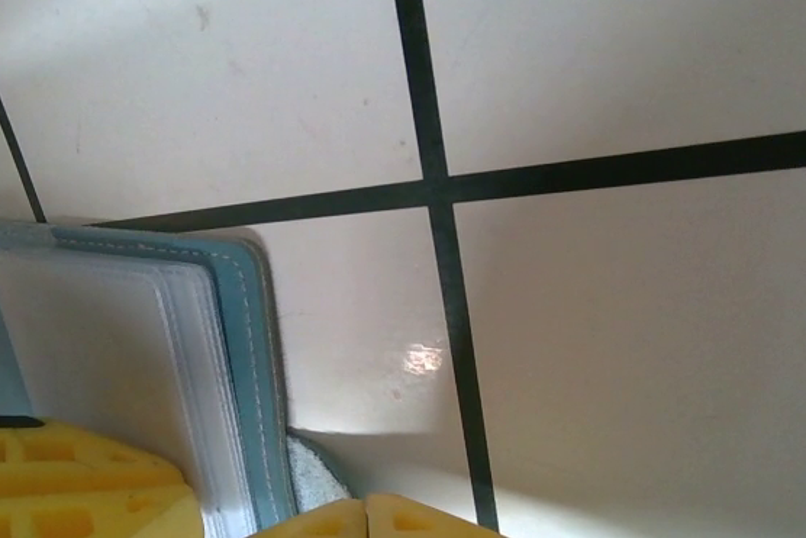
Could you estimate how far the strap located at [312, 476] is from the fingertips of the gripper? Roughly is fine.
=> 3 centimetres.
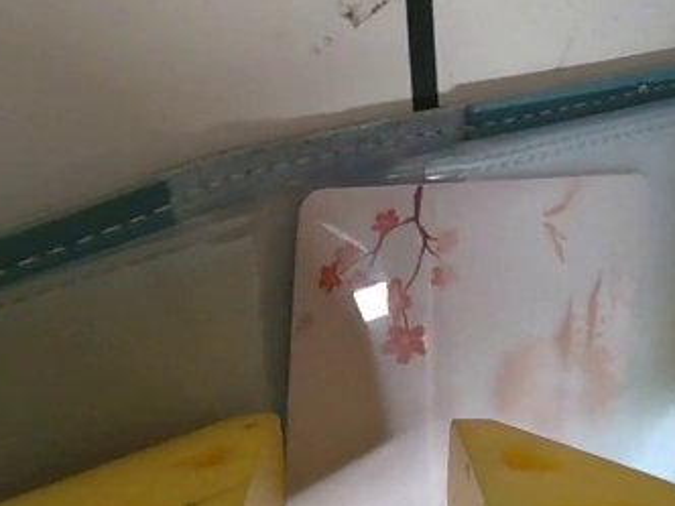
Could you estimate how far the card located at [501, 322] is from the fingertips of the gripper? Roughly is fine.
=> 3 centimetres.
